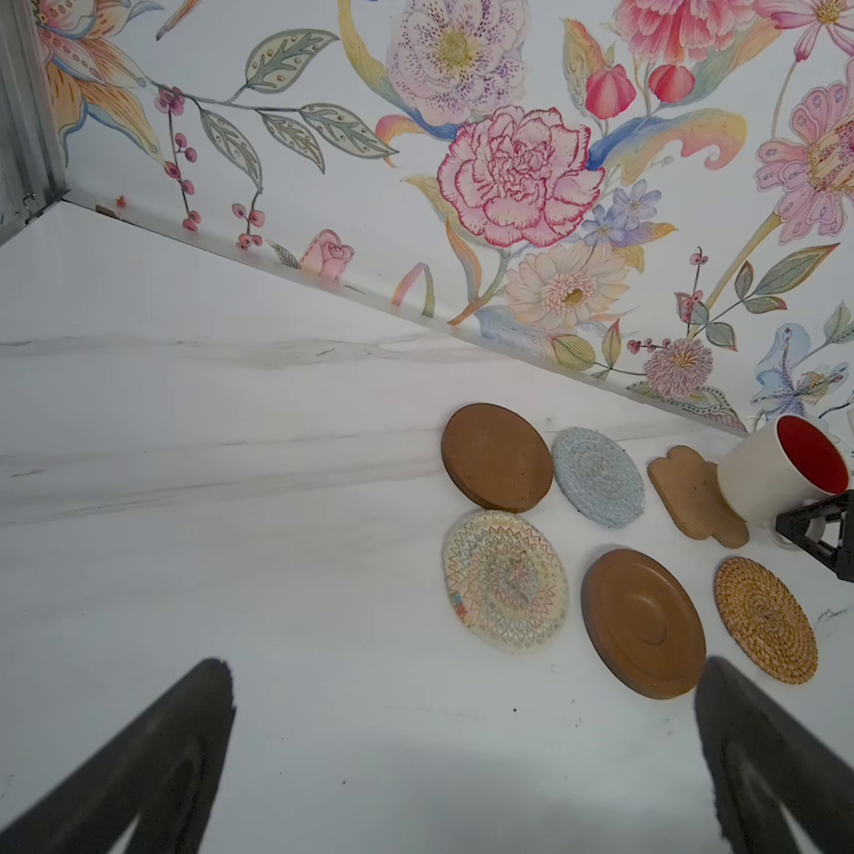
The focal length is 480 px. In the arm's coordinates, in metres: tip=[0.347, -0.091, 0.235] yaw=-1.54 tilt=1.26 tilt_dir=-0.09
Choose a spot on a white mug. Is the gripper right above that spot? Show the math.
White mug: pixel (764, 473)
Spot straight below the gripper: (310, 822)
Gap right in the image: about 0.351 m
Gap up in the image: about 0.242 m
Image right, in the arm's axes = (cos(yaw), sin(yaw)) = (cos(-1.54), sin(-1.54)) = (0.031, -1.000)
Image up, in the arm's axes = (-sin(yaw), cos(yaw)) = (1.000, 0.031)
Move = gap right * image right + gap up * image up = 0.351 * (0.031, -1.000) + 0.242 * (1.000, 0.031) = (0.253, -0.343) m
New position = tip + move = (0.347, -0.091) + (0.253, -0.343) = (0.600, -0.434) m
Length of the move = sqrt(0.253^2 + (-0.343)^2) = 0.426 m
Lined up (within 0.02 m)? 0.426 >= 0.02, so no
